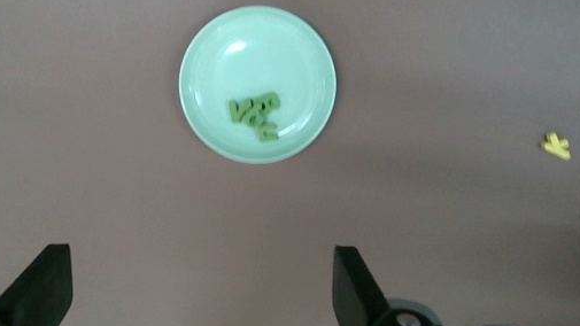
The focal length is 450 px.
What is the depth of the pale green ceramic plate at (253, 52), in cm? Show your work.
True size ≈ 20.0 cm
Opposite edges: (257, 6), (257, 162)
Size in the image = 162 - 6 = 156 px
Distance from the camera = focal length · true size / size in the image = 450 · 20.0 / 156 = 57.7 cm
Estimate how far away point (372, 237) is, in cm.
61.1
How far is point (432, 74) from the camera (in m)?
0.569
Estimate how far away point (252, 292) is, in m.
0.640
